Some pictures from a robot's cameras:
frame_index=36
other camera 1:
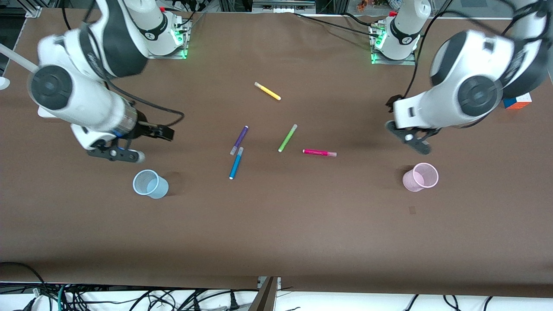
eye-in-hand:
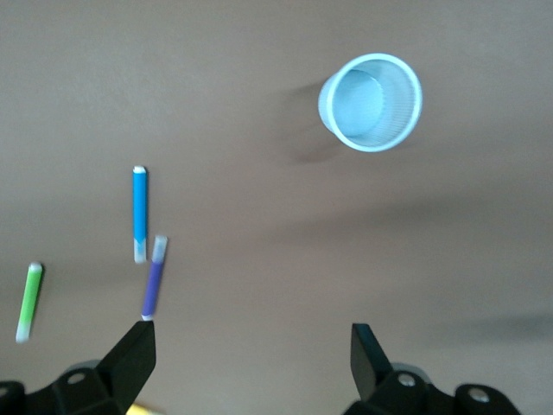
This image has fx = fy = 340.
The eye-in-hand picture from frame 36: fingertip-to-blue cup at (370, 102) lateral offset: Right 12.6 centimetres.
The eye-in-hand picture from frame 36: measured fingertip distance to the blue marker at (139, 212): 33.5 centimetres.
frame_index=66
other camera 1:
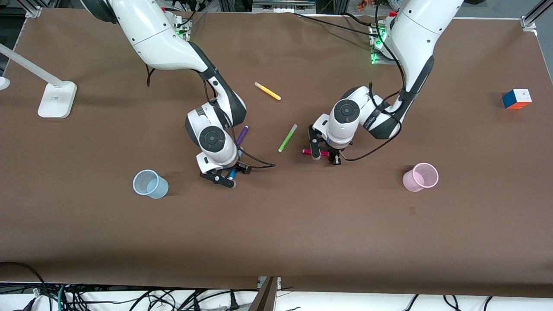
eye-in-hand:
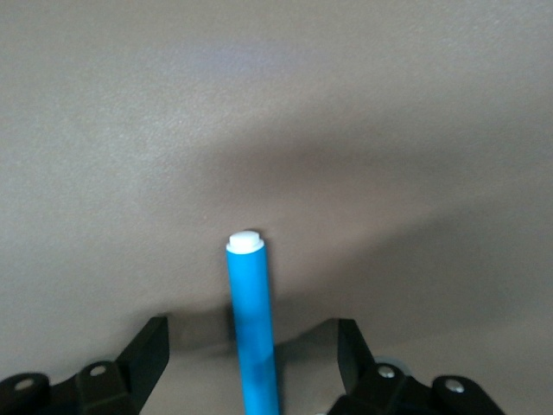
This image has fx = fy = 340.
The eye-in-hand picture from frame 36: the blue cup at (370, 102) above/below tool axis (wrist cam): Up 16.0 centimetres.
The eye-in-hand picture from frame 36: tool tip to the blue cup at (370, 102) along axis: 26.1 centimetres.
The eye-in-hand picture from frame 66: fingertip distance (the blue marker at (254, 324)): 2.5 centimetres.
